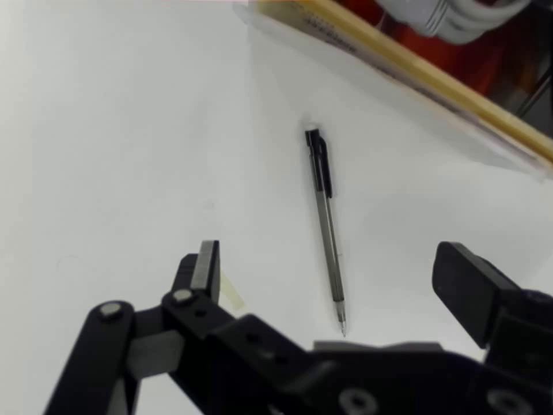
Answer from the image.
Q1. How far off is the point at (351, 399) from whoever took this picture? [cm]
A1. 7.3 centimeters

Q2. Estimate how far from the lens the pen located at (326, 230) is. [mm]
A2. 266 millimeters

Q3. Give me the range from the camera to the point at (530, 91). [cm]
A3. 23.8 centimeters

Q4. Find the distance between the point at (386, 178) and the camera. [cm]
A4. 26.2 centimeters

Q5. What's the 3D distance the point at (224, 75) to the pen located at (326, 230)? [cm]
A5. 11.9 centimeters

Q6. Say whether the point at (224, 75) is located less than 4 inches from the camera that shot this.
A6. no

